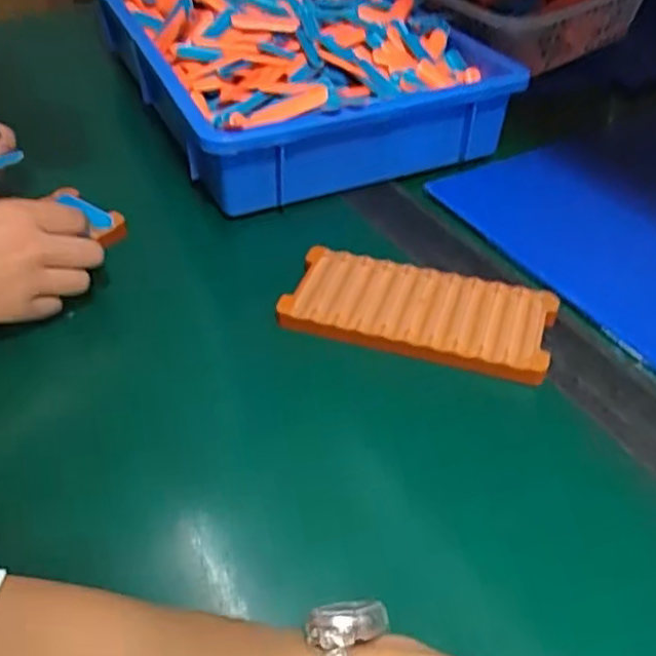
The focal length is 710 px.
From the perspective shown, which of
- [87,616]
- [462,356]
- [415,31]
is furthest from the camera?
[415,31]

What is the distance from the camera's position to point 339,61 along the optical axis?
632 mm

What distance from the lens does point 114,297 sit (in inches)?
20.77

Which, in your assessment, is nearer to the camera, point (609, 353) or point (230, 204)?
point (609, 353)

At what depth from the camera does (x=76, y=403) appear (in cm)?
51.6

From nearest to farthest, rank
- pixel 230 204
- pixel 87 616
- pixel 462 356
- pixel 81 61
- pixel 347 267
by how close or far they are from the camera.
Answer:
1. pixel 87 616
2. pixel 462 356
3. pixel 347 267
4. pixel 230 204
5. pixel 81 61

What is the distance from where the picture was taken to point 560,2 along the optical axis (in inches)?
29.66

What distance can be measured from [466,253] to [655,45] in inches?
22.24

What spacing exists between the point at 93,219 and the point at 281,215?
5.69 inches

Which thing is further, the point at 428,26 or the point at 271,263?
the point at 428,26

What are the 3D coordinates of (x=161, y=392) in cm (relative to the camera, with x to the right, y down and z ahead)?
(-12.5, 4.9, 53.7)

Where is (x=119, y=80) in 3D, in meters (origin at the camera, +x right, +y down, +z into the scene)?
(-0.260, -0.309, 0.891)

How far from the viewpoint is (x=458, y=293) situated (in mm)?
481

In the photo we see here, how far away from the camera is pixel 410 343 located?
452 mm

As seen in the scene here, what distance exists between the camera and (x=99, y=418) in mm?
524

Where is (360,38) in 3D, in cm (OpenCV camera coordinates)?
(3.1, -27.2, 66.7)

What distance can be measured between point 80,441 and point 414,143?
355mm

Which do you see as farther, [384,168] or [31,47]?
[31,47]

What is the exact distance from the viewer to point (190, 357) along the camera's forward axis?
542 millimetres

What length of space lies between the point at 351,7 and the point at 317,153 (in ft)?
0.821

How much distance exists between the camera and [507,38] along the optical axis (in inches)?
28.01

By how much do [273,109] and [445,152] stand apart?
0.156 meters

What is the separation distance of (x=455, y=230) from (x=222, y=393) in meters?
0.220
